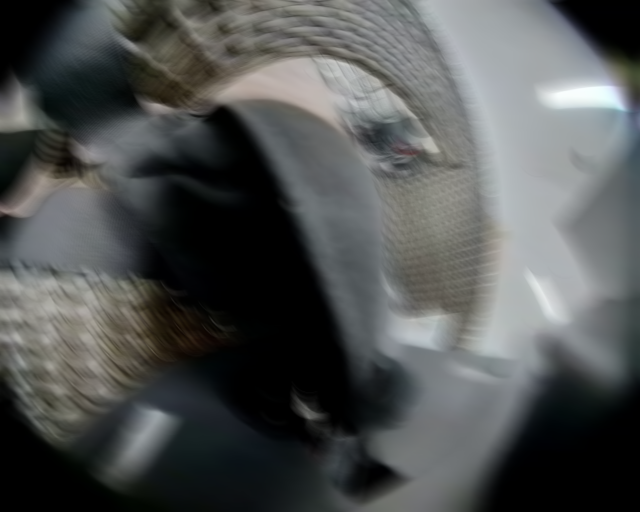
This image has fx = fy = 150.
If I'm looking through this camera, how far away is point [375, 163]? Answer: Its depth is about 2.65 m.
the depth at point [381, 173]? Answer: Looks like 2.11 m.
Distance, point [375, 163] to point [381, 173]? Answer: About 0.79 m.
